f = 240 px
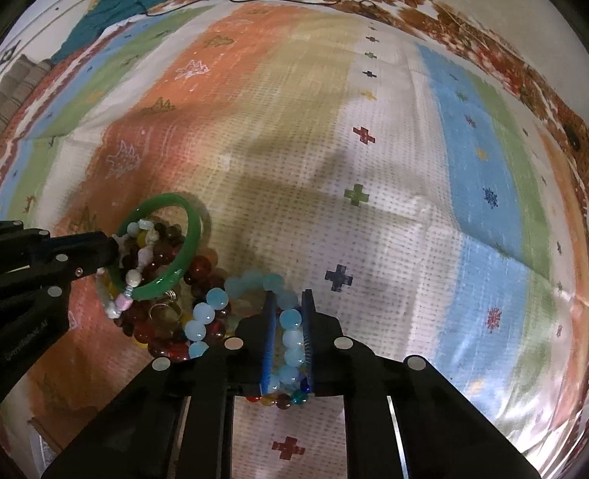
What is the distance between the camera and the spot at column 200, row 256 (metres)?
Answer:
0.127 m.
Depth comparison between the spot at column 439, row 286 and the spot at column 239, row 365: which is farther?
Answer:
The spot at column 439, row 286.
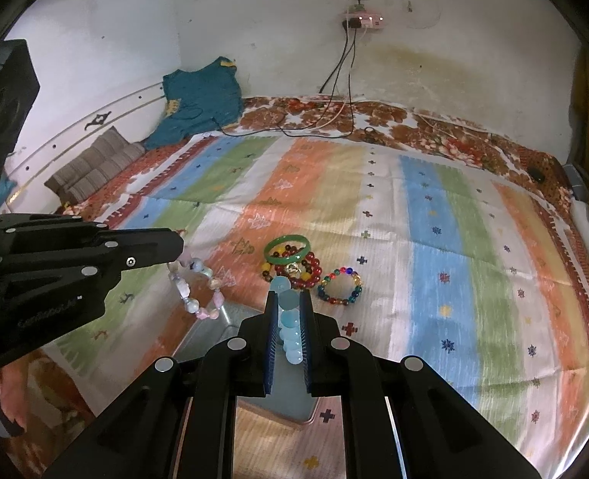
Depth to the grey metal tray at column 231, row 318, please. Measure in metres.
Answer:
0.255 m.
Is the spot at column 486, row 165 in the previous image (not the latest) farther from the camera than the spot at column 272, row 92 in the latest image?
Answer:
Nope.
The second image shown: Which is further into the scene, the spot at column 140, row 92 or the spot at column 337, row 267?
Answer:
The spot at column 140, row 92.
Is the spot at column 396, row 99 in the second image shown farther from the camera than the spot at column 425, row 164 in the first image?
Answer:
Yep.
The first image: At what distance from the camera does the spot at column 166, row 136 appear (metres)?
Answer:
0.158 m.
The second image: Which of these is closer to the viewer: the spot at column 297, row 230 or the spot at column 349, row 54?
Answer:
The spot at column 297, row 230.
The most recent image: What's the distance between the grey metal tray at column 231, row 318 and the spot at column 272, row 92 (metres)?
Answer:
1.087 m.
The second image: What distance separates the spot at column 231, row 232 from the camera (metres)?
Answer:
0.406 m.
